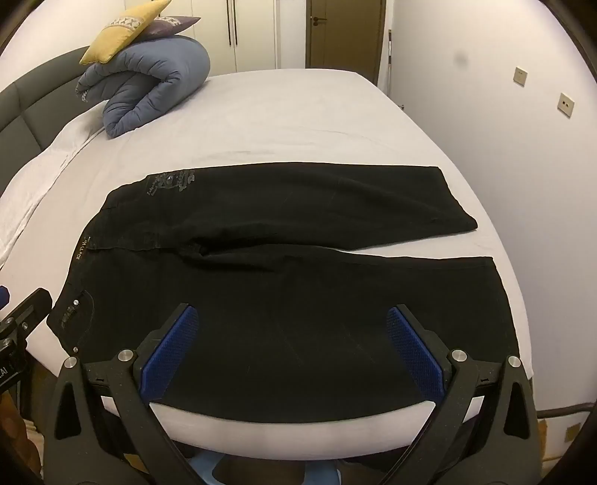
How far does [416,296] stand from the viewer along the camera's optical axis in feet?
0.854

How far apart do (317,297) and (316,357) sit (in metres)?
0.072

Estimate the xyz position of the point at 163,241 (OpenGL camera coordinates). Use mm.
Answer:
(-205, 14, -314)

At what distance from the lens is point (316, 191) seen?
36.9 centimetres

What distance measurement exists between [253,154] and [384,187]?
0.292 m

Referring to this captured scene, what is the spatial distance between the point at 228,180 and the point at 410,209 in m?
0.333

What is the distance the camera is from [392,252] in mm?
306

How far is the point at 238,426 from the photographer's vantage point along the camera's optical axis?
7.05 inches

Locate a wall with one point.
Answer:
(522, 149)

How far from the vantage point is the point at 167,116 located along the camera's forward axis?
0.677 metres

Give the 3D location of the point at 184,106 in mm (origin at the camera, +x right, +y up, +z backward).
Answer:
(-452, 589, -715)

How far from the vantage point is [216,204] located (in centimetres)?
37.1

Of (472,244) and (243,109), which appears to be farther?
(243,109)

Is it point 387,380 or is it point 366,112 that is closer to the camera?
point 387,380

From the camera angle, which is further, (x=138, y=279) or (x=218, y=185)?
(x=218, y=185)

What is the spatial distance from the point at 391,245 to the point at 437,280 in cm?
8.5

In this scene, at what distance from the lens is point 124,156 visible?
53.8cm

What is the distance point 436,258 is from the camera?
0.297 m
